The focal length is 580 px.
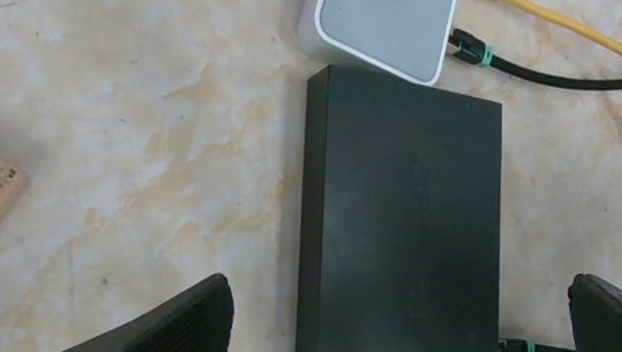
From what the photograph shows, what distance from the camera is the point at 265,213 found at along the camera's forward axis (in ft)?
0.880

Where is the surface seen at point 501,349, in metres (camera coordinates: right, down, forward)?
(0.100, 0.092, 0.291)

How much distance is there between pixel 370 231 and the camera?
25.8 centimetres

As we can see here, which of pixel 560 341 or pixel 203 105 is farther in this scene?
pixel 560 341

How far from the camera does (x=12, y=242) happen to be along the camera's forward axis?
0.231 meters

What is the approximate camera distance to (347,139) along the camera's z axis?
0.851 feet

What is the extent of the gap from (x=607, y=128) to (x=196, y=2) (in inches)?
10.45

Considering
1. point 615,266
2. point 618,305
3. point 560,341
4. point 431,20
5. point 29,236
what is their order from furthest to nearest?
point 615,266, point 560,341, point 431,20, point 29,236, point 618,305

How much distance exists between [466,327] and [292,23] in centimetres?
16.8

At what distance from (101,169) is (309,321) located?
10.4cm

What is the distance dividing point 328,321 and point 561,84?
0.703 feet

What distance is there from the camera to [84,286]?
23.8cm

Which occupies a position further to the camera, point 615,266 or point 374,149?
point 615,266

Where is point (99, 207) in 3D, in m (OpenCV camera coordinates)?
(-0.082, 0.013, 0.243)

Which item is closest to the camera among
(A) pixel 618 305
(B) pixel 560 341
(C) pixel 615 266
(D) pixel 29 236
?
(A) pixel 618 305

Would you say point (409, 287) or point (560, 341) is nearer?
point (409, 287)

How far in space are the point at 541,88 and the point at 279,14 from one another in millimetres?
167

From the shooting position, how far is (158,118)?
257 mm

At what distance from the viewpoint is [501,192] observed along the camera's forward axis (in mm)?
322

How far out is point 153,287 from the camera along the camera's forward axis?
0.809 feet

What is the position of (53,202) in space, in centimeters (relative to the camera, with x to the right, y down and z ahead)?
(-9.6, 1.1, 23.8)

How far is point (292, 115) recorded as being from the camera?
27.9 centimetres

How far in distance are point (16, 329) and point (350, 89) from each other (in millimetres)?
161
